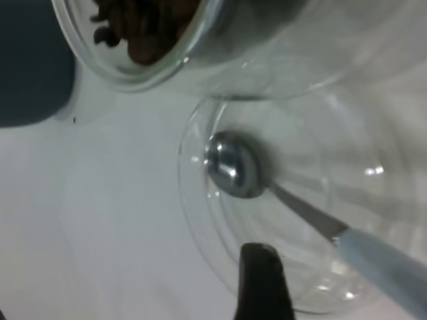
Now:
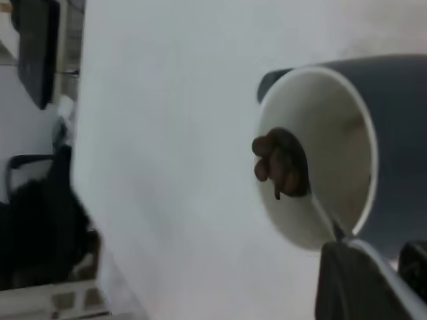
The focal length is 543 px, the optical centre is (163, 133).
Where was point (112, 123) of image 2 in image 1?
out of view
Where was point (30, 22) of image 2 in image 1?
out of view
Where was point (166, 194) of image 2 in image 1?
out of view
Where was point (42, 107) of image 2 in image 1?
out of view
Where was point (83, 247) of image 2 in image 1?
out of view
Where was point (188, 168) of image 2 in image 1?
out of view
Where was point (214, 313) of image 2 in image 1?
out of view
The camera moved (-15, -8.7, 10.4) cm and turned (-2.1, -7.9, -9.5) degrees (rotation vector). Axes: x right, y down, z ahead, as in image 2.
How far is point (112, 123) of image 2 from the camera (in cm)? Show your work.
Same point in image 1: out of view, so can't triangulate
Depth by eye ≈ 71.6 cm
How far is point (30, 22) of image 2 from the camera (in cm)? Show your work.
Same point in image 1: out of view, so can't triangulate
Depth by eye ≈ 138.1 cm
